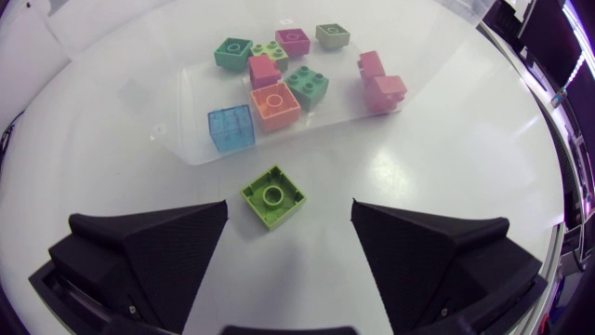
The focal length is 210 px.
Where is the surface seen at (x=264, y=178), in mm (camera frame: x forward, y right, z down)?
(144, -17, 18)

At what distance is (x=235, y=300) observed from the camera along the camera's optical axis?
0.117 m

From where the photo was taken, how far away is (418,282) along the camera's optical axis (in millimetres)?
47

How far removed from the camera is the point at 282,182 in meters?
0.145

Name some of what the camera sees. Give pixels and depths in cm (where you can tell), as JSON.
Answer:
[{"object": "light blue brick", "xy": [231, 127], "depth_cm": 14.5}, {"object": "white table", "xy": [446, 187], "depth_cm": 16.3}, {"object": "orange brick", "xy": [274, 104]}]

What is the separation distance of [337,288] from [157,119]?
0.716 feet

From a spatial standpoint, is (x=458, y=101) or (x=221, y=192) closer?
(x=221, y=192)

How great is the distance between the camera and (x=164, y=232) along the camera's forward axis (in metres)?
0.053

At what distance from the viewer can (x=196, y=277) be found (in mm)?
70

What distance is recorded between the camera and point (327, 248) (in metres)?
0.138

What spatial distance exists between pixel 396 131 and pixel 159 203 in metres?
0.225

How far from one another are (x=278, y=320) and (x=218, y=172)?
0.399 ft

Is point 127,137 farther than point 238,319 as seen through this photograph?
Yes

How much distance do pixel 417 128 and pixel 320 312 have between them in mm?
194

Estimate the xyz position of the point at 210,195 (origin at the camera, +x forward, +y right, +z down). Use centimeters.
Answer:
(15.2, -6.0, 3.4)

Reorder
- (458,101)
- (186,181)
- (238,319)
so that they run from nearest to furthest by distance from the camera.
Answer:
(238,319), (186,181), (458,101)

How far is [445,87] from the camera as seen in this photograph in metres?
0.232

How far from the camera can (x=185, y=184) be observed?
0.505 ft
